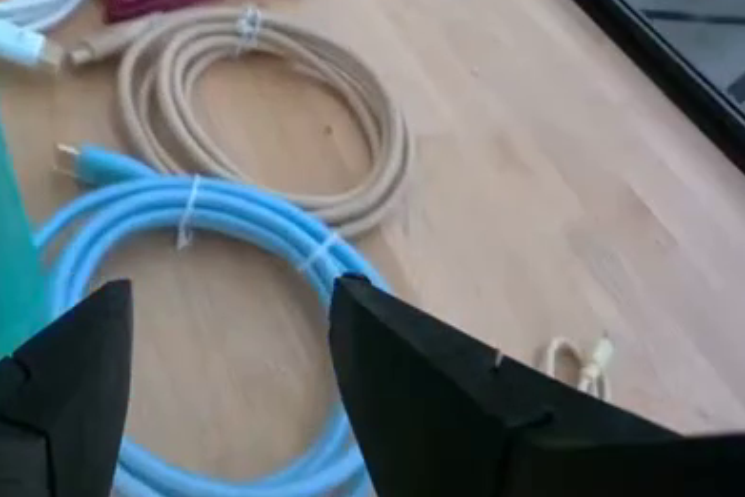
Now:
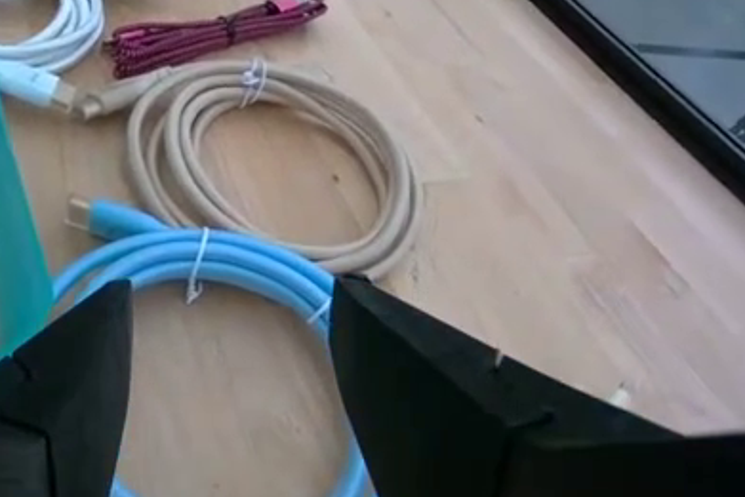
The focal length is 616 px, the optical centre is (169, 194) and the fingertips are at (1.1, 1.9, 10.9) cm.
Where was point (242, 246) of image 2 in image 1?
[234, 194]
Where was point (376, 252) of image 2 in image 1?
[368, 202]
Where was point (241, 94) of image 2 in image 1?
[234, 42]
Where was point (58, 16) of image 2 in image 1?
out of view
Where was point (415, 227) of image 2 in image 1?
[408, 180]
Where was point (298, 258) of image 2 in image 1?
[289, 206]
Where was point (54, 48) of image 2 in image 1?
[38, 6]
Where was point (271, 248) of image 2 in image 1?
[262, 197]
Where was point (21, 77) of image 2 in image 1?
[6, 36]
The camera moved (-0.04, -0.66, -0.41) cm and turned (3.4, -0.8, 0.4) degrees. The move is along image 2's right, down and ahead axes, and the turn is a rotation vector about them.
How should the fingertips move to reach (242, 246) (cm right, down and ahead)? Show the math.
In image 1: (234, 194)
Lens distortion: small
Corrected for the turn = (234, 194) rotated by (-3.4, 0.8, -0.4) degrees = (243, 230)
Parallax in y = 230 - 246 = -16 px
Pixels from centre = 230 - 194 = 36 px
Depth = (focal length * move down - pixels from centre * move ahead) / parallax = (616 * (-0.66) - 36 * (-0.41)) / (-16) = (-406.56 - (-14.76)) / (-16) = -391.8 / (-16) = 24.5 cm
Right of the camera = (x - centre x) * depth / focal length = (242 - 169) * 24.5 / 616 = 2.9 cm
Down from the camera = (y - centre y) * depth / focal length = (246 - 194) * 24.5 / 616 = 2.1 cm
Offset = (right, down, depth) - fingertips = (2.9, 2.1, 24.5) - (1.1, 1.9, 10.9) = (1.8, 0.2, 13.6) cm
Would closing now pinch that exact spot? no
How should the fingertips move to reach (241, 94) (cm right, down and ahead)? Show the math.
In image 1: (234, 42)
Lens distortion: small
Corrected for the turn = (234, 42) rotated by (-3.4, 0.8, -0.4) degrees = (241, 80)
Parallax in y = 80 - 94 = -14 px
Pixels from centre = 80 - 194 = -114 px
Depth = (focal length * move down - pixels from centre * move ahead) / parallax = (616 * (-0.66) - (-114) * (-0.41)) / (-14) = (-406.56 - 46.74) / (-14) = -453.3 / (-14) = 32.4 cm
Right of the camera = (x - centre x) * depth / focal length = (241 - 169) * 32.4 / 616 = 3.8 cm
Down from the camera = (y - centre y) * depth / focal length = (94 - 194) * 32.4 / 616 = -5.3 cm
Offset = (right, down, depth) - fingertips = (3.8, -5.3, 32.4) - (1.1, 1.9, 10.9) = (2.7, -7.2, 21.5) cm
Would closing now pinch that exact spot? no
